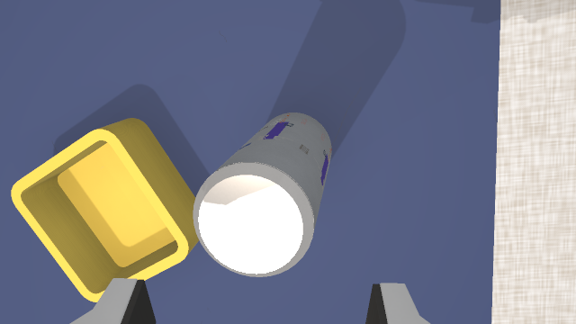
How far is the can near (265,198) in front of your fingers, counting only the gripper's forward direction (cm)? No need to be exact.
Estimated 5 centimeters.

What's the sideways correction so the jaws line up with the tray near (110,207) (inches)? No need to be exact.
About 5 inches left.

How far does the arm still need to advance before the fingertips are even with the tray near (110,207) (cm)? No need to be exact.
17 centimeters forward.

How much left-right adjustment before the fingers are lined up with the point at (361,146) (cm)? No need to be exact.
6 centimeters right.

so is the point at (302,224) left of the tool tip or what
no

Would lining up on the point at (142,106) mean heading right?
no

